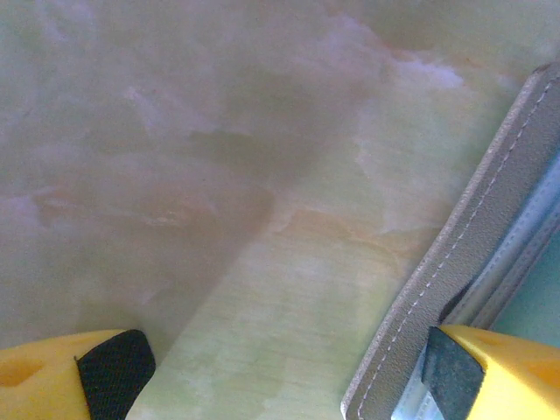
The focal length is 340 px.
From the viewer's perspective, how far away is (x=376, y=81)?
0.261 feet

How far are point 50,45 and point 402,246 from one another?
9.4cm

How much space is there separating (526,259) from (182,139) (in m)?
0.090

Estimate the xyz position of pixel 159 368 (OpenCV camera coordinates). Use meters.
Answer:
(-0.032, 0.042, 0.090)

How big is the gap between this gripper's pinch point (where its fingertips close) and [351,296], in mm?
20

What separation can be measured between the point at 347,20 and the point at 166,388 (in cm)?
10.2

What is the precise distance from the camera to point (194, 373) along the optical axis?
0.091 meters

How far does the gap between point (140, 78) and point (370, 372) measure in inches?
3.66

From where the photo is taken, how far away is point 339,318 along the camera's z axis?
0.091 meters

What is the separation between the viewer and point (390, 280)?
90 mm

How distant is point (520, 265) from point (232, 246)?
0.240ft

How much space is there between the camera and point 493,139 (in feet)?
0.275

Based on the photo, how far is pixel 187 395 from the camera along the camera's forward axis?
0.302 ft

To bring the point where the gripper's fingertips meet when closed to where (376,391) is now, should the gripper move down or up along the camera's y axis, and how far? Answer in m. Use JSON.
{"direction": "down", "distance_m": 0.019}

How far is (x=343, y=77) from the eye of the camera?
79 mm

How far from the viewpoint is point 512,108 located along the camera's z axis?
0.271 ft

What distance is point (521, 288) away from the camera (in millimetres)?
89

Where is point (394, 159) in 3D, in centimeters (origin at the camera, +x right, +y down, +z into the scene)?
(2.8, -1.2, 8.3)

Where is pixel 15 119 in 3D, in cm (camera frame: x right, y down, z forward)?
(-5.9, -2.0, 7.6)

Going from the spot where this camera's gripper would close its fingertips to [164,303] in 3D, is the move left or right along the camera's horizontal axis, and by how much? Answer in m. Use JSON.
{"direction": "left", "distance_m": 0.030}

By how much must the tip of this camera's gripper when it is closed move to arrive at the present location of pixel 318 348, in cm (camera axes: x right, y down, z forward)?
(0.9, 0.7, -0.3)
